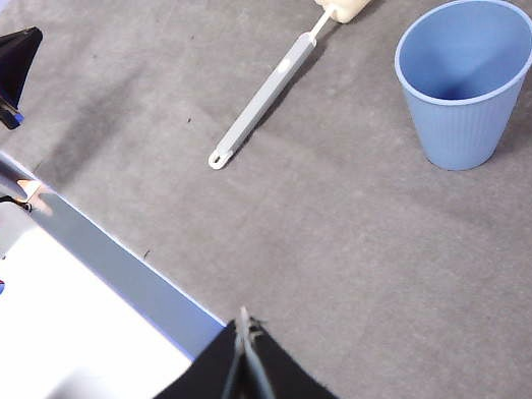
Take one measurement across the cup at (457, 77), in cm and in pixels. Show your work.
True span ≈ 8.4 cm
Endpoints: (396, 51), (516, 103)
Span in the image = √((516 − 396)² + (103 − 51)²) = 131 px
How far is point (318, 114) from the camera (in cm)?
44.5
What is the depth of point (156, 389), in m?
0.409
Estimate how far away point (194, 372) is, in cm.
9.8
